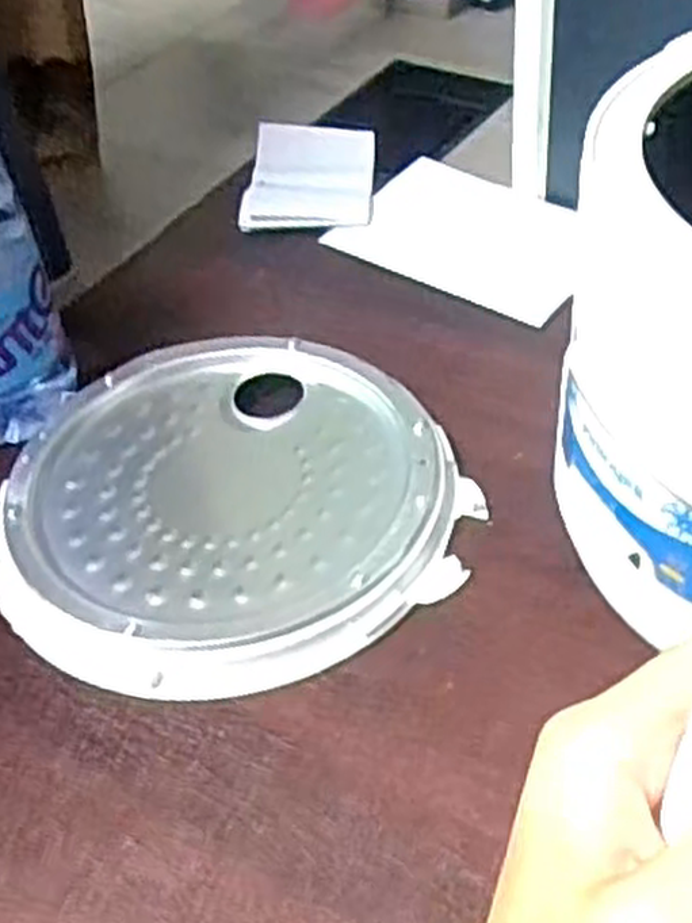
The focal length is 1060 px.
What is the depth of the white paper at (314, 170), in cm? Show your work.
Opposite edges: (243, 193), (373, 193)
True size ≈ 8.1 cm
Apparent size = 373 - 243 = 130 px
Depth = focal length * true size / apparent size = 1060 * 8.1 / 130 = 66.0 cm
